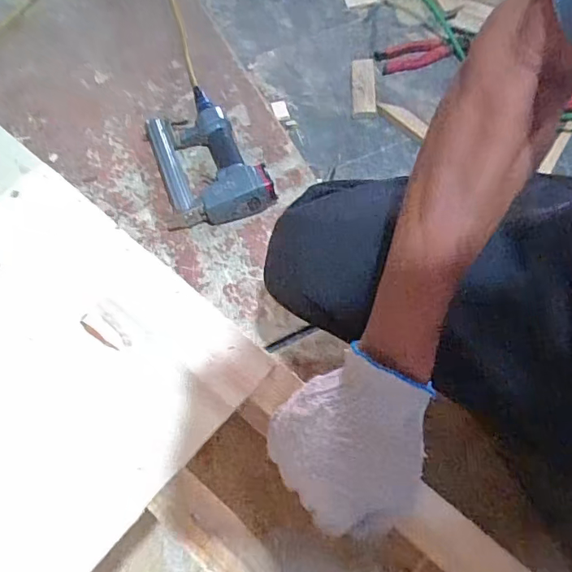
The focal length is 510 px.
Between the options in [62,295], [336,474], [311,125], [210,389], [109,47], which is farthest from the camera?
[109,47]

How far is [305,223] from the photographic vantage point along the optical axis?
50.0 cm

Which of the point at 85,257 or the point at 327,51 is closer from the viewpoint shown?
the point at 85,257

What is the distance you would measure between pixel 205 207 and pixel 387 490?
527 millimetres

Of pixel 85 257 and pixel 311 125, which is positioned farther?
pixel 311 125

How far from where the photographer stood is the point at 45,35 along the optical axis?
1015mm

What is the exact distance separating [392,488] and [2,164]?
0.466 m

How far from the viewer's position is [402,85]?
913mm

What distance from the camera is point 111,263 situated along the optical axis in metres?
0.453

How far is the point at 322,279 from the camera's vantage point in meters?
0.484

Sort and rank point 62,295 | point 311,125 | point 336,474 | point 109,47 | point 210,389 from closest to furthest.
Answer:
point 336,474 → point 210,389 → point 62,295 → point 311,125 → point 109,47

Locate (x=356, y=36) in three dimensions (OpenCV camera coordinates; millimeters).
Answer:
(135, -479, 978)

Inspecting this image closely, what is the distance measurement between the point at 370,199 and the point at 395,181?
0.029m

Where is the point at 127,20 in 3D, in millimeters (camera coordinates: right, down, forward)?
(-326, -545, 1044)

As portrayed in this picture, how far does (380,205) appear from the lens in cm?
48.1

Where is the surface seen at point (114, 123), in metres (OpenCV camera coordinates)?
(-0.304, -0.289, 0.901)

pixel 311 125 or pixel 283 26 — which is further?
pixel 283 26

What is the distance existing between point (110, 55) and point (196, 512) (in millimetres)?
913

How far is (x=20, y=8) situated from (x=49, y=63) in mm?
171

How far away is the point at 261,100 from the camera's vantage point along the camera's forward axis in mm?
926

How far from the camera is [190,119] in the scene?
0.880 metres

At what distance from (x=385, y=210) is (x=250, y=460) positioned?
14.23 inches

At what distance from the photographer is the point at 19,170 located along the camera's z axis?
0.503 m
